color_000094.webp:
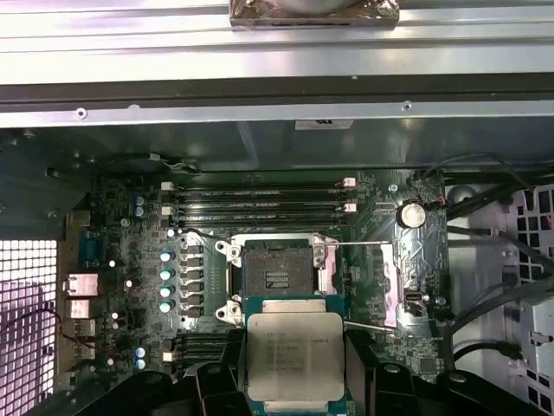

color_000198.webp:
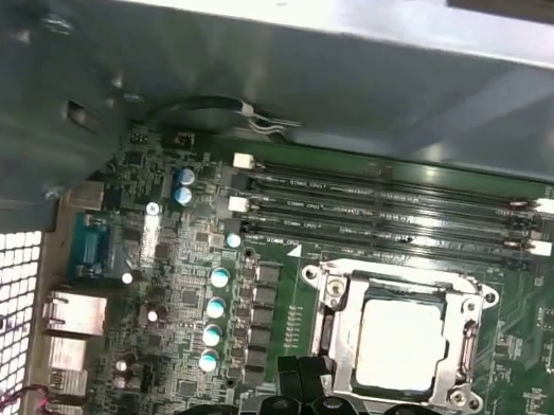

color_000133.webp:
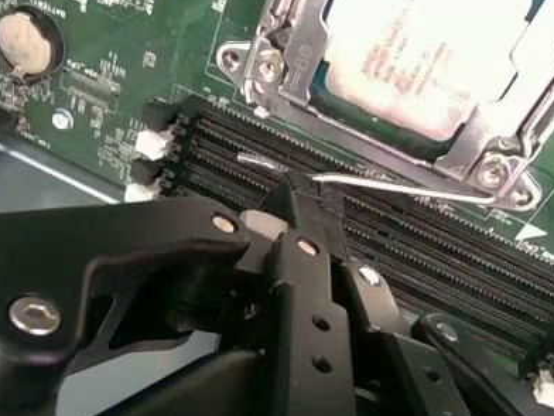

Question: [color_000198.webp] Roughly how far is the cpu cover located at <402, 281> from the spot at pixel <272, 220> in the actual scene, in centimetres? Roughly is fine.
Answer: It's about 7 cm.

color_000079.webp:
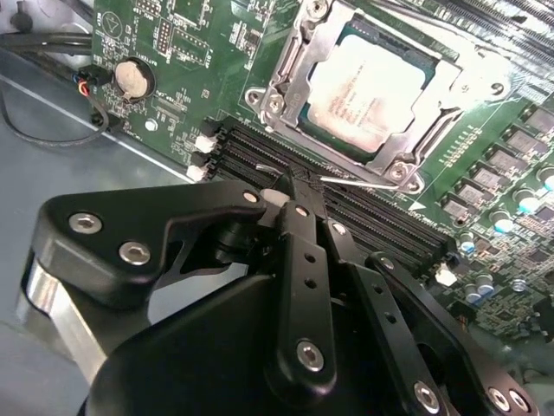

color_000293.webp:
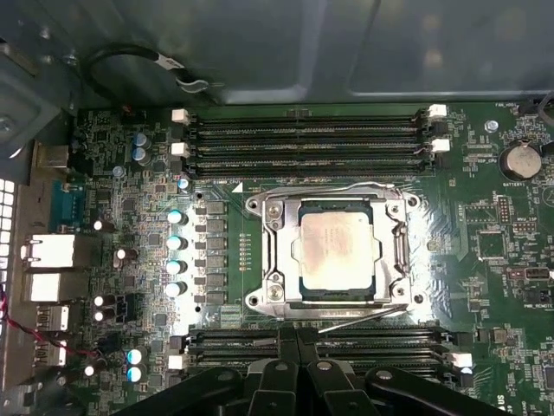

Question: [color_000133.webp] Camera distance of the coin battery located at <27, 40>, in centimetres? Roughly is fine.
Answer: 18 cm.

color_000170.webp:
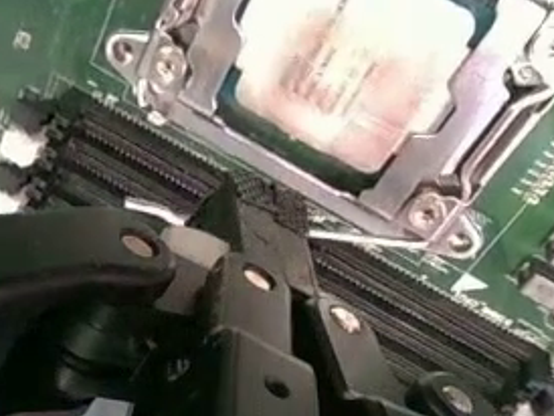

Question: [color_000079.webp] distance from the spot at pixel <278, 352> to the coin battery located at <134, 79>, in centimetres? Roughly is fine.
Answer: About 17 cm apart.

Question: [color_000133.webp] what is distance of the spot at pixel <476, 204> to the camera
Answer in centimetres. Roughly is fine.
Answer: The depth is 17 cm.

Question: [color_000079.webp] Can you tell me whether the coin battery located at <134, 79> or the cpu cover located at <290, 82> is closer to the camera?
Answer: The cpu cover, I think.

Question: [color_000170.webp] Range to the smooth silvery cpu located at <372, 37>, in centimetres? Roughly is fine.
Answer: Around 17 cm.

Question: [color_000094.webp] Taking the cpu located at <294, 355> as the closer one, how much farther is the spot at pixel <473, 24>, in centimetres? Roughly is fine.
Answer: That's about 16 cm.

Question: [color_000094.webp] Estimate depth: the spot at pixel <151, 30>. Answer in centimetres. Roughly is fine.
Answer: 33 cm or so.

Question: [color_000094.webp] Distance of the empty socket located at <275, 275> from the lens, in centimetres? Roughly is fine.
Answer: Looks like 28 cm.

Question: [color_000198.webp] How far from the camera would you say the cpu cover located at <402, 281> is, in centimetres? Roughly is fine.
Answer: Estimated at 21 cm.

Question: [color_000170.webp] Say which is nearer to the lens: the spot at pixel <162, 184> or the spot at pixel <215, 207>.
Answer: It's the spot at pixel <215, 207>.

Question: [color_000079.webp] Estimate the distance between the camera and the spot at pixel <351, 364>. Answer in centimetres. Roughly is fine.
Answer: Depth: 7 cm.

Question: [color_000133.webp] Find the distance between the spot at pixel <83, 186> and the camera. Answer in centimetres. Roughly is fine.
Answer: Approximately 20 cm.

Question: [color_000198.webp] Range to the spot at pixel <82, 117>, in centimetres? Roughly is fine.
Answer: The depth is 13 cm.

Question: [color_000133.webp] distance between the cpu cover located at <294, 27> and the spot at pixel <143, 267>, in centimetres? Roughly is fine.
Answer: Roughly 9 cm in a straight line.

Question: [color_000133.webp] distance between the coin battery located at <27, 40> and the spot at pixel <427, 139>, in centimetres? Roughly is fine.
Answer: Somewhere around 13 cm.

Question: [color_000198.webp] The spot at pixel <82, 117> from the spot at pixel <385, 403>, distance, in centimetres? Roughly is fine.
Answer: Looks like 19 cm.

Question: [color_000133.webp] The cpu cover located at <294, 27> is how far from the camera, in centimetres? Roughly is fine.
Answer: The camera is 15 cm from the cpu cover located at <294, 27>.

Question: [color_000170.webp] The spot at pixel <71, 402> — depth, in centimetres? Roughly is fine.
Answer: I'd estimate 10 cm.

